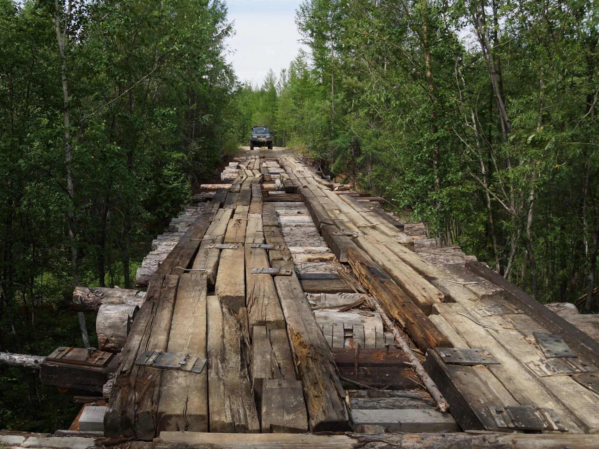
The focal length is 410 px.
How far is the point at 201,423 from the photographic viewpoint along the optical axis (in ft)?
5.57

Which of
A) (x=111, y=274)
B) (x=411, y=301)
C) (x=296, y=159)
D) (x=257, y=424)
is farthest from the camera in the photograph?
(x=296, y=159)

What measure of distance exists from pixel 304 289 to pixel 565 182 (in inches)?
361

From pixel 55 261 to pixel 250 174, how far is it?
17.7 ft

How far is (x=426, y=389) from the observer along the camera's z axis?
2253mm

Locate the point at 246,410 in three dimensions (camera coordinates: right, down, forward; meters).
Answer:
(-0.24, 0.82, 1.78)

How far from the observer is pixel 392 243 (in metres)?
4.63

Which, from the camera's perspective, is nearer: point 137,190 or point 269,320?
point 269,320

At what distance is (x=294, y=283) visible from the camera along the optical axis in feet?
10.6

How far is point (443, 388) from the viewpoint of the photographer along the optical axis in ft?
6.96

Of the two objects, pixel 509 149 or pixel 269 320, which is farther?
pixel 509 149

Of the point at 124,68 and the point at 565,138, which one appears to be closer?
the point at 565,138

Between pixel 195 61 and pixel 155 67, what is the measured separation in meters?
1.02

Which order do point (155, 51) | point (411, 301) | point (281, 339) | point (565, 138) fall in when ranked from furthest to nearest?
1. point (155, 51)
2. point (565, 138)
3. point (411, 301)
4. point (281, 339)

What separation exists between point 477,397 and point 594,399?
1.83 feet

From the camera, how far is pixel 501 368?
2214 mm

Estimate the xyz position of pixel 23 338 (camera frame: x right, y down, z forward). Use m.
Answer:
(-6.17, 2.55, 8.88)

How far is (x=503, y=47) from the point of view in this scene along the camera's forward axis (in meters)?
8.51

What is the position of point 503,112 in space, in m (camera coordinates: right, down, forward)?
(4.38, -2.42, 8.91)

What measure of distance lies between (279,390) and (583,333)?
6.02ft

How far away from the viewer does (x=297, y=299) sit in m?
2.94

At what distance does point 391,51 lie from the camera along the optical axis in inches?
390

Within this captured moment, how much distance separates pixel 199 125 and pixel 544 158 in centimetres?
1774
